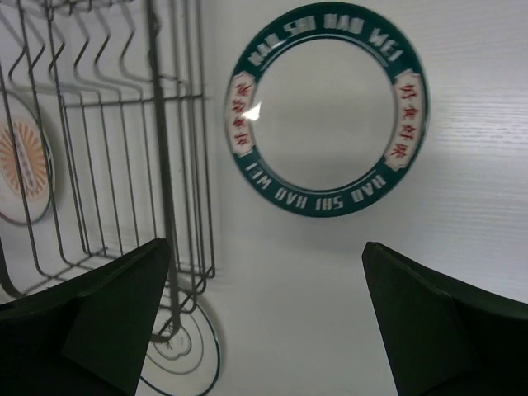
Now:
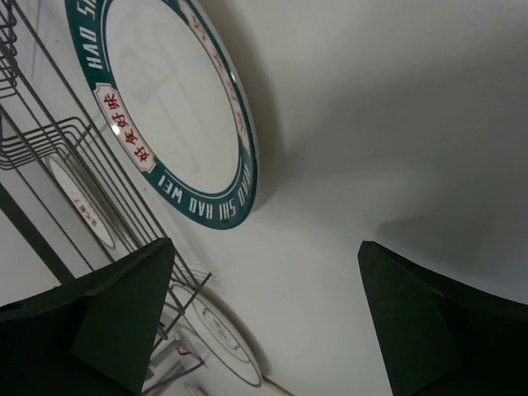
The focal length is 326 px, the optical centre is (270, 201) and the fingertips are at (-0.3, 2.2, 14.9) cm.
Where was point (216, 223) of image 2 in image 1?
[309, 212]
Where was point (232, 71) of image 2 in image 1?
[428, 121]
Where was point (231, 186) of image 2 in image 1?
[342, 187]
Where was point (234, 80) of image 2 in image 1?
[425, 127]
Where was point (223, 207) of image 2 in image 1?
[324, 201]
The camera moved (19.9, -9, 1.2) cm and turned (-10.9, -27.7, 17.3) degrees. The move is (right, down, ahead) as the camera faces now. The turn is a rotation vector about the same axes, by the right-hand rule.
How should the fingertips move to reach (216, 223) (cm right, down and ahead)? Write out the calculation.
In image 1: (309, 212)
Lens distortion: small
With the camera's turn undone = (309, 212) rotated by (10.9, 27.7, -17.3) degrees = (486, 102)
Shift in x = 486 - 216 = 270 px
Pixels from centre = 486 - 270 = 216 px
Depth = (focal length * move right - pixels from centre * move ahead) / shift = (326 * 19.9 - 216 * 1.2) / 270 = (6487.4 - 259.2) / 270 = 6228.2 / 270 = 23.1 cm
Right of the camera = (x - centre x) * depth / focal length = (216 - 270) * 23.1 / 326 = -3.8 cm
Down from the camera = (y - centre y) * depth / focal length = (223 - 201) * 23.1 / 326 = 1.6 cm
From the fingertips = (right, down, depth) - fingertips = (-3.8, 1.6, 23.1) - (-0.3, 2.2, 14.9) = (-3.5, -0.6, 8.2) cm
If I closed now, would that point be between the fingertips? no
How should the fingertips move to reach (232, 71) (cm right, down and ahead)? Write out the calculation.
In image 1: (428, 121)
Lens distortion: small
With the camera's turn undone = (428, 121) rotated by (10.9, 27.7, -17.3) degrees = (674, -118)
Shift in x = 674 - 232 = 442 px
Pixels from centre = 674 - 270 = 404 px
Depth = (focal length * move right - pixels from centre * move ahead) / shift = (326 * 19.9 - 404 * 1.2) / 442 = (6487.4 - 484.8) / 442 = 6002.6 / 442 = 13.6 cm
Right of the camera = (x - centre x) * depth / focal length = (232 - 270) * 13.6 / 326 = -1.6 cm
Down from the camera = (y - centre y) * depth / focal length = (71 - 201) * 13.6 / 326 = -5.4 cm
From the fingertips = (right, down, depth) - fingertips = (-1.6, -5.4, 13.6) - (-0.3, 2.2, 14.9) = (-1.3, -7.6, -1.3) cm
If I closed now, would that point be between the fingertips? no
